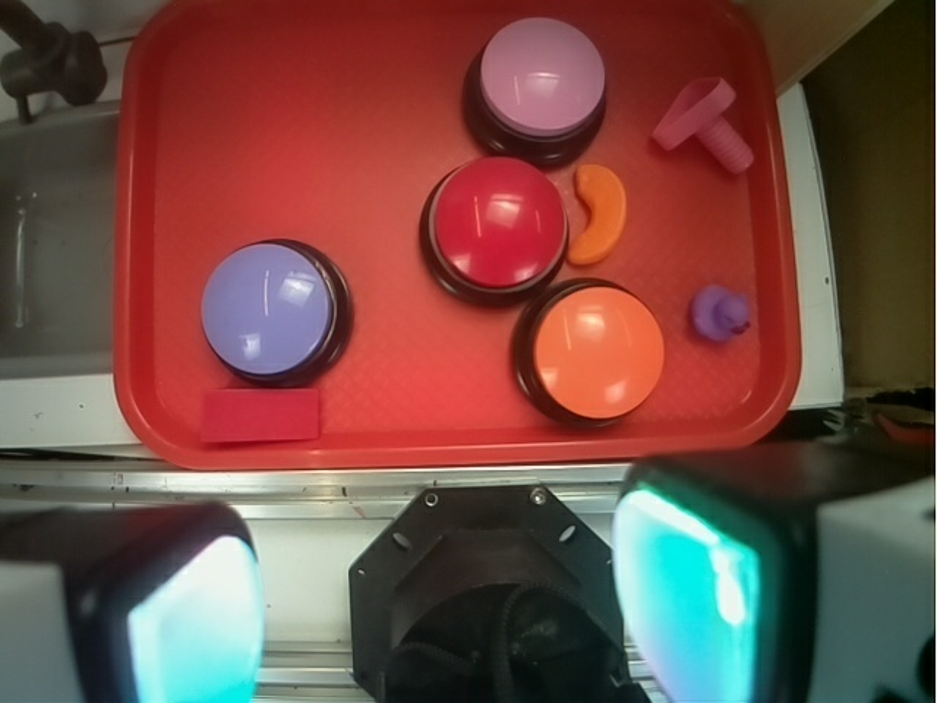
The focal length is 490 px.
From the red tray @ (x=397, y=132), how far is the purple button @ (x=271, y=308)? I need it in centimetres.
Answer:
They're about 14 centimetres apart.
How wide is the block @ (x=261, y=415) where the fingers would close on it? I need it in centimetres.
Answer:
I'd estimate 3 centimetres.
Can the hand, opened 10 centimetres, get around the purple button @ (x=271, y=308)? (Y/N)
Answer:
Y.
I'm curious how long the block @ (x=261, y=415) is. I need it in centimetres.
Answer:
I'd guess 7 centimetres.
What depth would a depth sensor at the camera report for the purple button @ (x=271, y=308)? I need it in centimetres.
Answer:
It's 27 centimetres away.
